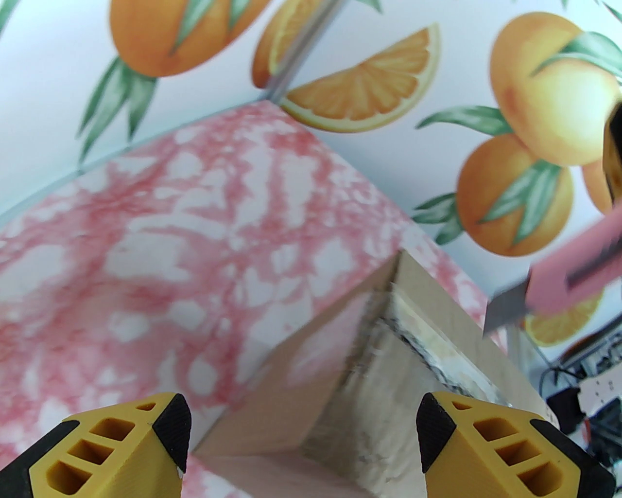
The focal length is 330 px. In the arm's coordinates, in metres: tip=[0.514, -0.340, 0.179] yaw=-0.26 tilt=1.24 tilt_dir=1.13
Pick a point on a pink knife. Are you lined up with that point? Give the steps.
Pink knife: pixel (574, 285)
Where the gripper would land, going straight down: (182, 445)
Error right in the image ≈ 0.066 m
Error up in the image ≈ 0.012 m
Image right, in the arm's axes = (cos(yaw), sin(yaw)) = (cos(-0.26), sin(-0.26)) = (0.966, -0.257)
Image up, in the arm's axes = (-sin(yaw), cos(yaw)) = (0.257, 0.966)
Move = error right × image right + error up × image up = 0.066 × (0.966, -0.257) + 0.012 × (0.257, 0.966) = (0.067, -0.005) m
Target = tip + move = (0.514, -0.340) + (0.067, -0.005) = (0.581, -0.345) m
Distance to move = √(0.067² + (-0.005)²) = 0.067 m
Lined up (within 0.02 m)? 0.067 ≥ 0.02, so no
